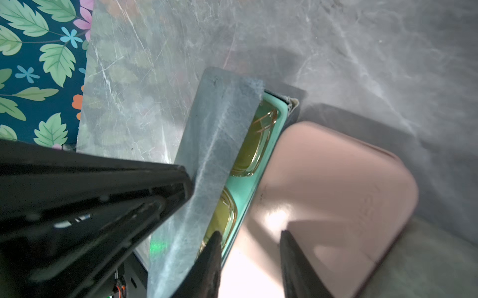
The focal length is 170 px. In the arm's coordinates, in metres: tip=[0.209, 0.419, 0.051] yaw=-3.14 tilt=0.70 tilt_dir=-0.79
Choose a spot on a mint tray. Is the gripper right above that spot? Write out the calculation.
Mint tray: pixel (262, 166)
Spot straight below the gripper: (255, 231)
Error right in the image ≈ 0.003 m
Error up in the image ≈ 0.039 m
Image right, in the arm's axes = (cos(yaw), sin(yaw)) = (cos(-3.14), sin(-3.14)) = (-1.000, -0.002)
Image up, in the arm's axes = (-sin(yaw), cos(yaw)) = (0.002, -1.000)
Move = error right × image right + error up × image up = 0.003 × (-1.000, -0.002) + 0.039 × (0.002, -1.000) = (-0.003, -0.039) m
Target = tip + move = (0.209, 0.419) + (-0.003, -0.039) = (0.206, 0.380) m
Distance to move = √((-0.003)² + (-0.039)²) = 0.039 m
Lined up (within 0.02 m)? 0.039 ≥ 0.02, so no
